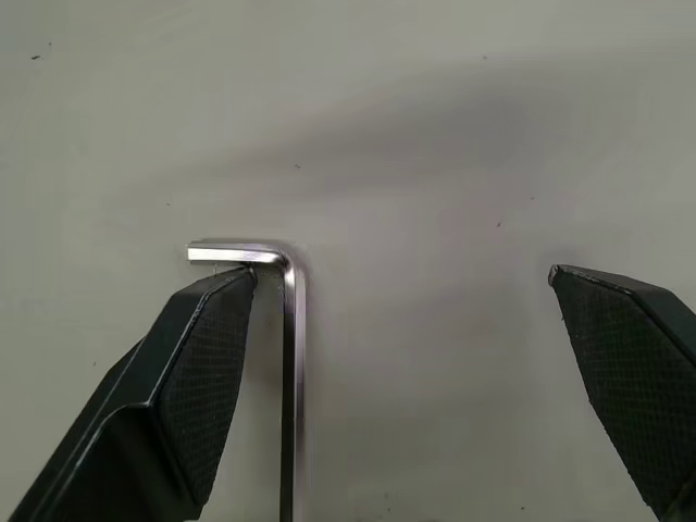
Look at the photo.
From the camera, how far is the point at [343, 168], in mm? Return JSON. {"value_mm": 116}
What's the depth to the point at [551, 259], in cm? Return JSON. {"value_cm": 11.5}
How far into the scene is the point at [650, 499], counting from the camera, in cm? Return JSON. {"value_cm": 6.9}
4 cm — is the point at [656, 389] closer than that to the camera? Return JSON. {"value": false}
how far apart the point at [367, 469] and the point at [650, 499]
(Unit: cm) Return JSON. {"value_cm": 6.2}
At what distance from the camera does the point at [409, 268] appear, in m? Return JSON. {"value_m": 0.115}
